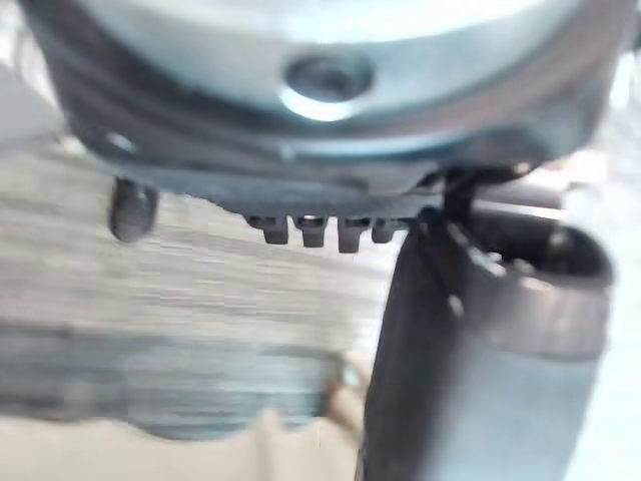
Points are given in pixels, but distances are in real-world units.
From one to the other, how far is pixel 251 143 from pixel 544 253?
2.21 inches

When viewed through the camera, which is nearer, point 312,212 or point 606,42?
point 606,42

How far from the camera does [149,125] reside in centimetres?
5.0

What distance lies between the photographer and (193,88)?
0.05m

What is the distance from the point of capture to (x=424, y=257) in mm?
60

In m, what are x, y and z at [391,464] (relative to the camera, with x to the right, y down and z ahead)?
(0.012, 0.045, 0.064)

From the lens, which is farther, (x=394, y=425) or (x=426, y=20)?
(x=394, y=425)

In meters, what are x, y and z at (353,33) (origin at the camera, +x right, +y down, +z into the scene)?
(0.003, -0.030, 0.040)

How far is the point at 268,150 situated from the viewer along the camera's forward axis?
5.2cm

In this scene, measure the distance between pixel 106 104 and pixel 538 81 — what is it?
6.7 cm

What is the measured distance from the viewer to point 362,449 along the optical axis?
0.258ft

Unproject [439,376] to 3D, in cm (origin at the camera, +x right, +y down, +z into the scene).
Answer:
(1.9, 2.2, 5.3)

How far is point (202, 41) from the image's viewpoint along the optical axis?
0.04 metres

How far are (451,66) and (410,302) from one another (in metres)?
0.04

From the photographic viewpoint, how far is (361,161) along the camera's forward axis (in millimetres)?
52

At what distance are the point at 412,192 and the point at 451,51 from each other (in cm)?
2.6

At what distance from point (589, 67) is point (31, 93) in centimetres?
20.5

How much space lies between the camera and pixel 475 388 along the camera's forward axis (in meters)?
0.05

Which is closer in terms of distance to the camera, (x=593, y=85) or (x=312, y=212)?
(x=593, y=85)

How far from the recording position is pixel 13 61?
125 millimetres

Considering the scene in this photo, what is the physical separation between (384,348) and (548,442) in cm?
3.4
